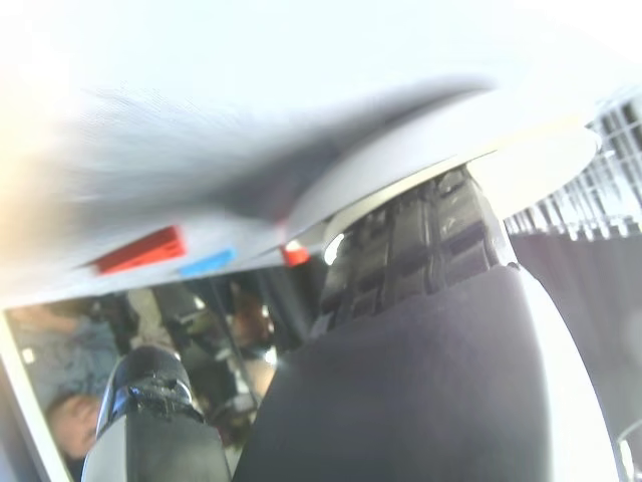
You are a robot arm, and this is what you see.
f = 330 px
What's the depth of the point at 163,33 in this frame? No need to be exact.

About 0.06m

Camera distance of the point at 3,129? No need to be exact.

About 0.06m

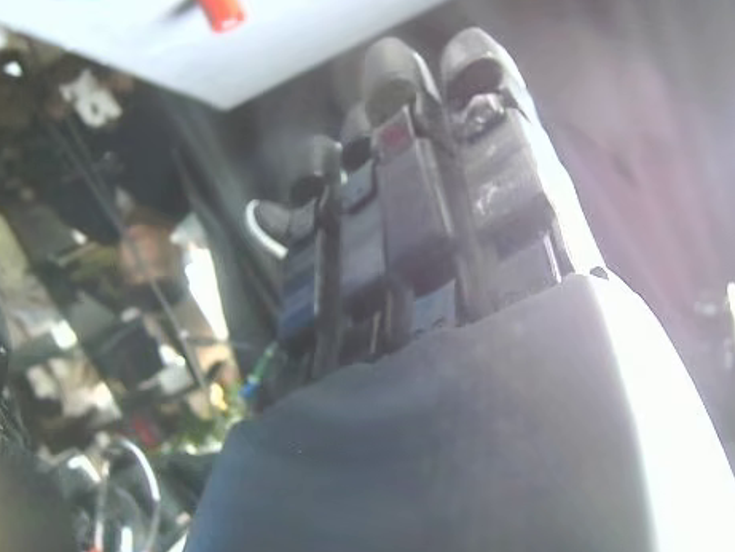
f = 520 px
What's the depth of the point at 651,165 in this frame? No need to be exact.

About 0.88m

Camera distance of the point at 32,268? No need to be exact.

About 2.15m

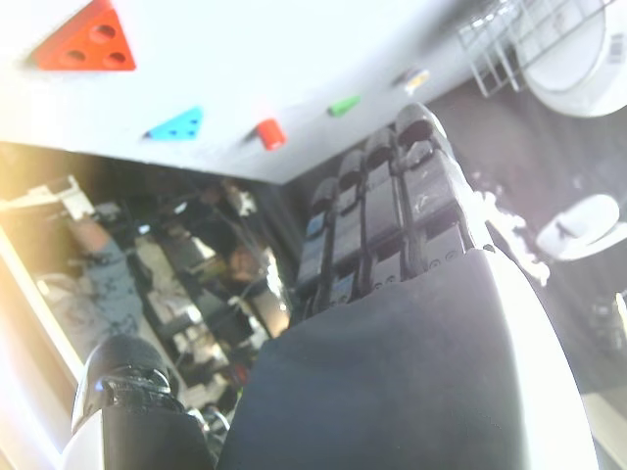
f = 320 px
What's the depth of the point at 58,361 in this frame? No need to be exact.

About 0.41m

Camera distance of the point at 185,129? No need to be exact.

About 0.32m

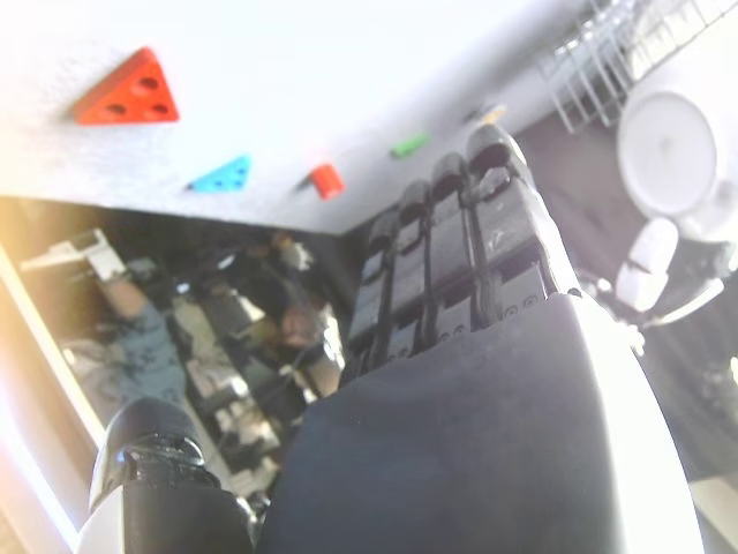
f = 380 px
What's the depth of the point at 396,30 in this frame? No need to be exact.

About 0.27m

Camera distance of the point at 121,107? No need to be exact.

About 0.19m

